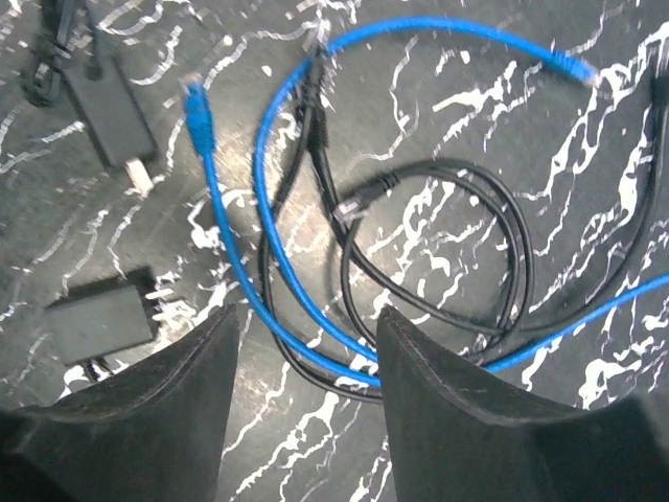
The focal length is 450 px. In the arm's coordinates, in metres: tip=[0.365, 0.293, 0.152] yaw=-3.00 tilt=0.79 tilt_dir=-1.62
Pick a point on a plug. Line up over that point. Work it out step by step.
Plug: at (107, 105)
Where the gripper would land: (257, 263)
Offset right in the picture ≈ -0.074 m
Offset up in the picture ≈ 0.083 m
Picture right, in the arm's axes = (cos(yaw), sin(yaw)) = (cos(-3.00), sin(-3.00)) = (-0.990, -0.141)
Picture up, in the arm's axes = (-sin(yaw), cos(yaw)) = (0.141, -0.990)
Move = offset right × picture right + offset up × picture up = -0.074 × (-0.990, -0.141) + 0.083 × (0.141, -0.990) = (0.085, -0.072) m
Target = tip + move = (0.365, 0.293) + (0.085, -0.072) = (0.450, 0.221) m
Distance to move = √(0.085² + (-0.072)²) = 0.111 m
Lined up before the move (within 0.02 m)? 0.111 ≥ 0.02, so no
